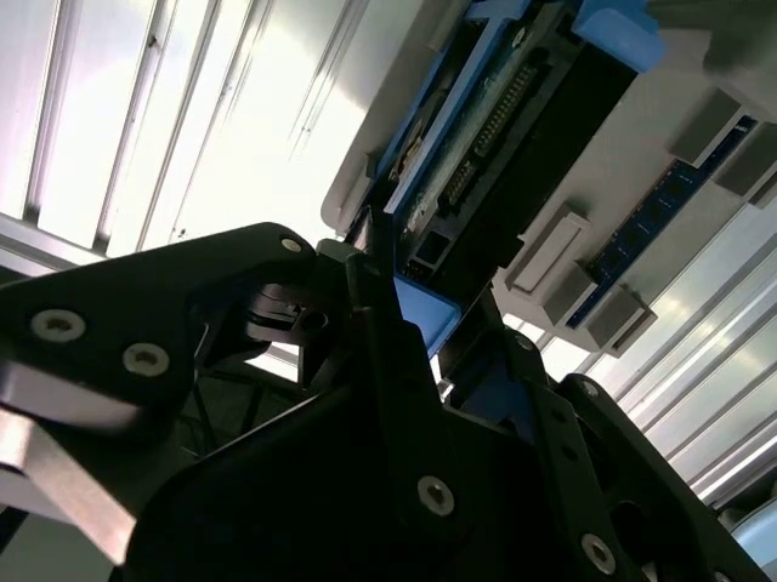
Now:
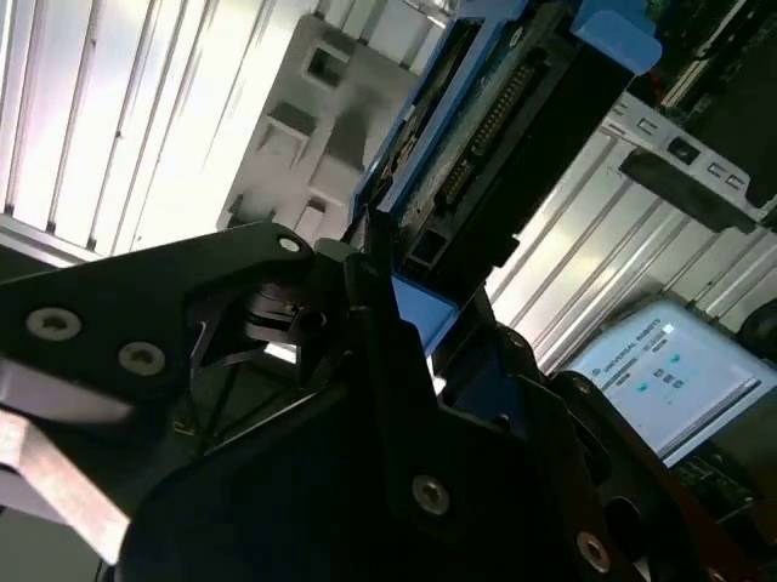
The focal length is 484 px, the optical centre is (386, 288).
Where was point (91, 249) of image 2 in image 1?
hidden
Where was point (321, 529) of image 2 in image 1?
on the gripper
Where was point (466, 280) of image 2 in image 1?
moved
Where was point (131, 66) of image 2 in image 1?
out of view
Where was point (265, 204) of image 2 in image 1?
hidden
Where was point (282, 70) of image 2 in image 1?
out of view
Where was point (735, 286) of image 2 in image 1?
out of view
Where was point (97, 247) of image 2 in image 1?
hidden
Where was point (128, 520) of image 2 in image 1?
on the gripper
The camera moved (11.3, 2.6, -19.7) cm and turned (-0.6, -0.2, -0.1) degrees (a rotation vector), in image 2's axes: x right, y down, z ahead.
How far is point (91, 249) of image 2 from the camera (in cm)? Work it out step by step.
In image 1: hidden, so can't triangulate
Depth ≈ 49.4 cm
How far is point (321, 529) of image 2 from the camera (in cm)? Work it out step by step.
In image 1: it moves with the camera, so can't triangulate
Depth ≈ 6.0 cm
